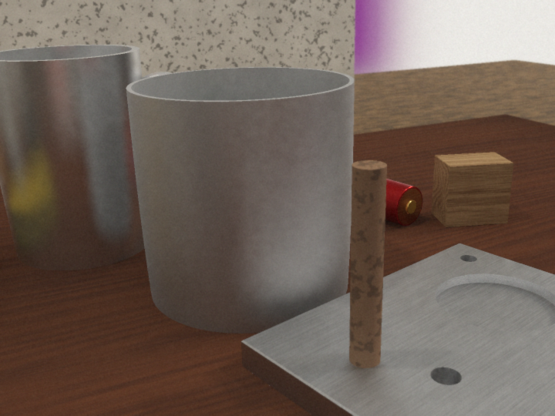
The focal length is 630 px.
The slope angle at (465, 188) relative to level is 90°.
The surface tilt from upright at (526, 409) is 90°.
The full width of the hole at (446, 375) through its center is 0.009 metres.
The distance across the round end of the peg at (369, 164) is 0.010 metres.
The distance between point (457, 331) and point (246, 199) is 0.083 metres.
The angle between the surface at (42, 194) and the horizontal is 88°.
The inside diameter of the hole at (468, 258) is 0.007 metres.
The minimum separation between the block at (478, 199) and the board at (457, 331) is 0.043 metres.
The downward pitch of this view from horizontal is 20°.
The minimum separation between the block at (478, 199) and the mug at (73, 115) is 0.119 metres.
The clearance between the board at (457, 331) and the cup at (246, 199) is 0.006 metres.
